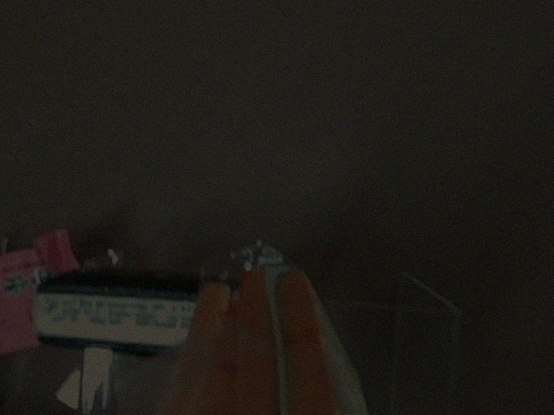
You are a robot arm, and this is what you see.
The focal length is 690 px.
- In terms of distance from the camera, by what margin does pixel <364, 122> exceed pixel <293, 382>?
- Pixel <364, 122> is 21.9 cm farther back.
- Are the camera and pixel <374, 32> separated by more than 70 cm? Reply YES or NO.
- NO.
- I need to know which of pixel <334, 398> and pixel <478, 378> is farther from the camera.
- That's pixel <478, 378>.
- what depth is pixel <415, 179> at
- Roughly 39.2 cm.
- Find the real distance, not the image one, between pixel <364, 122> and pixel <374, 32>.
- Roughly 5.2 cm in a straight line.
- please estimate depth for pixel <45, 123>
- Approximately 41.1 cm.
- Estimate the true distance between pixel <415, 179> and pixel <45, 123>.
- 22.0 cm or so.
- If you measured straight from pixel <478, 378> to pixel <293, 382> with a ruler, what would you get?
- That's roughly 24.5 cm.
